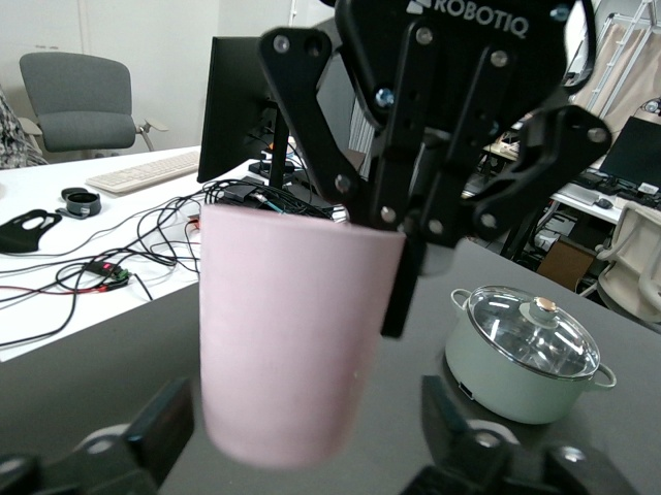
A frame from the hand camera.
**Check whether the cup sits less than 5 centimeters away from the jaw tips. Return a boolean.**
false

